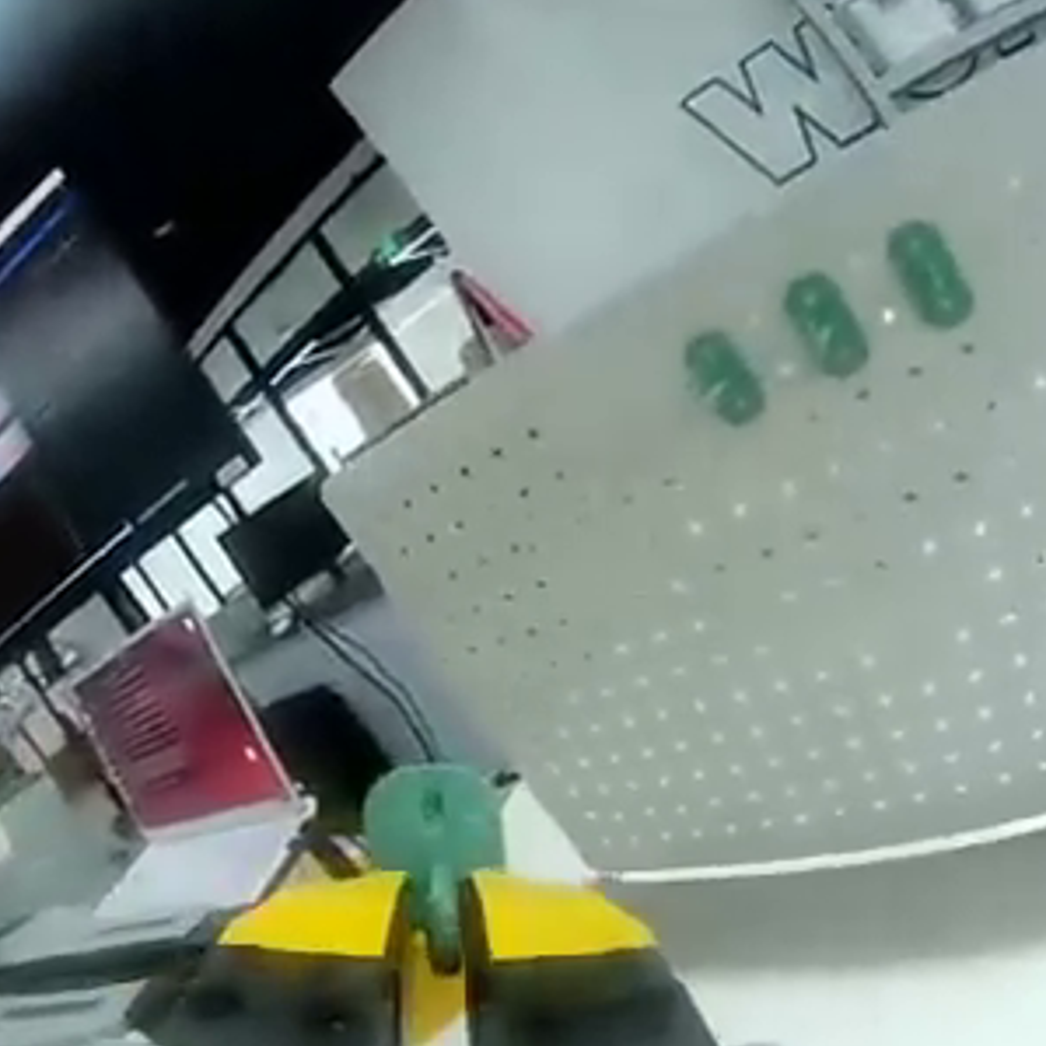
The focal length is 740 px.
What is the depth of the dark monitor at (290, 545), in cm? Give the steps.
Real size ~ 33.8 cm
Edges: (264, 504), (309, 575)
Size in pixels = sqrt((309 - 264)**2 + (575 - 504)**2) = 84 px
Depth = focal length * real size / size in pixels = 740 * 33.8 / 84 = 297.8 cm
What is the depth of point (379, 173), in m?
3.69
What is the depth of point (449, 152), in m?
2.70
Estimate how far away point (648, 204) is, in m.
2.48
